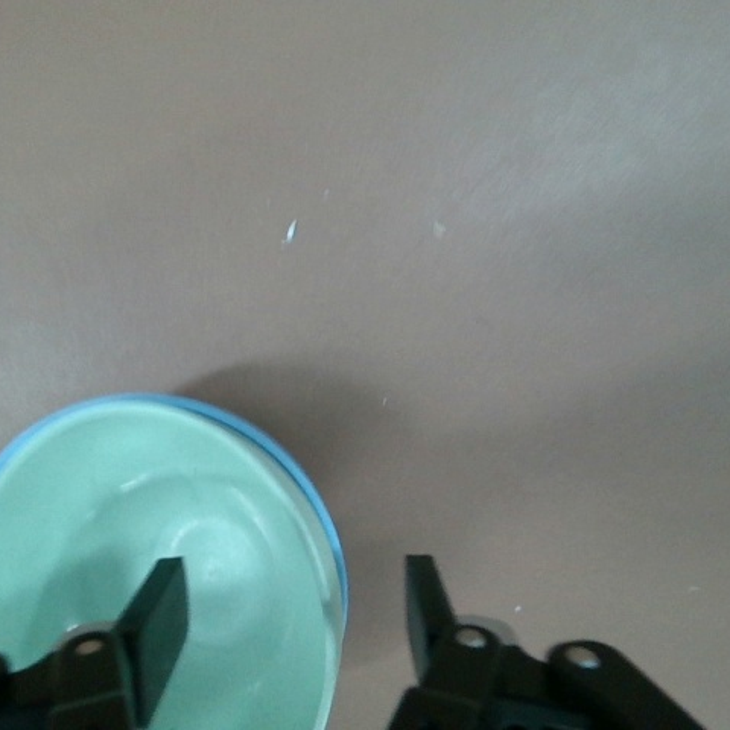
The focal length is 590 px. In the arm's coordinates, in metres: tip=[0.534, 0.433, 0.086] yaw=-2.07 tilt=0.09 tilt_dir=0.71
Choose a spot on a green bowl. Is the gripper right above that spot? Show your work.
Green bowl: at (148, 534)
Spot straight below the gripper: (301, 562)
Gap right in the picture: about -0.061 m
Gap up in the picture: about -0.006 m, ignoring height (the point only appears above the landing spot because of the viewpoint)
Picture right, in the arm's axes = (cos(yaw), sin(yaw)) = (cos(-2.07), sin(-2.07)) = (-0.479, -0.878)
Picture up, in the arm's axes = (-sin(yaw), cos(yaw)) = (0.878, -0.479)
Move = gap right * picture right + gap up * picture up = -0.061 * (-0.479, -0.878) + (-0.006) * (0.878, -0.479) = (0.024, 0.056) m
Target = tip + move = (0.534, 0.433) + (0.024, 0.056) = (0.558, 0.489) m
Distance to move = sqrt(0.024^2 + 0.056^2) = 0.061 m
Lined up (within 0.02 m)? 0.061 >= 0.02, so no
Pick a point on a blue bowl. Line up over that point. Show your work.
Blue bowl: at (148, 403)
Spot straight below the gripper: (301, 562)
Gap right in the picture: about -0.046 m
Gap up in the picture: about 0.048 m
Picture right, in the arm's axes = (cos(yaw), sin(yaw)) = (cos(-2.07), sin(-2.07)) = (-0.479, -0.878)
Picture up, in the arm's axes = (-sin(yaw), cos(yaw)) = (0.878, -0.479)
Move = gap right * picture right + gap up * picture up = -0.046 * (-0.479, -0.878) + 0.048 * (0.878, -0.479) = (0.064, 0.017) m
Target = tip + move = (0.534, 0.433) + (0.064, 0.017) = (0.598, 0.450) m
Distance to move = sqrt(0.064^2 + 0.017^2) = 0.066 m
Lined up to begin with (within 0.02 m)? 0.066 >= 0.02, so no
